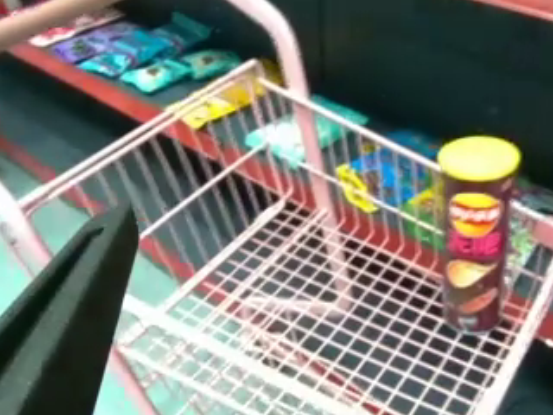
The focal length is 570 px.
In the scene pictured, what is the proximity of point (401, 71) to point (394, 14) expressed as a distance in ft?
0.34

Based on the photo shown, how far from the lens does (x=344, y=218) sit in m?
0.93

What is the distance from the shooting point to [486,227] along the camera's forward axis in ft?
1.69

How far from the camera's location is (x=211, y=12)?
1329 mm

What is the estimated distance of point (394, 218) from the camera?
87.7 cm

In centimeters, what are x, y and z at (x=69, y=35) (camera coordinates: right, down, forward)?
(-47.8, -39.9, 140.7)

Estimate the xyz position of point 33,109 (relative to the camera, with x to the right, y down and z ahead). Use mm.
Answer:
(-855, -341, 2123)

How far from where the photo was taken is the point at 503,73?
93.7 centimetres

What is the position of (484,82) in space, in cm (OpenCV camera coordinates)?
(36.0, -21.3, 96.6)

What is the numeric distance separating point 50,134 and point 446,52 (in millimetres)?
1460

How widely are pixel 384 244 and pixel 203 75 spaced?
1.935 ft

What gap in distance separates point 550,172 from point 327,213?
1.396ft

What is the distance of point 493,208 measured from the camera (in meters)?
0.50

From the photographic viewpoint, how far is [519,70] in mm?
915

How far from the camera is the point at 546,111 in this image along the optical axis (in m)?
0.91

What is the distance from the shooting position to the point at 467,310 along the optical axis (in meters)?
0.58

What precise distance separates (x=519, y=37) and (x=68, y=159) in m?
1.44
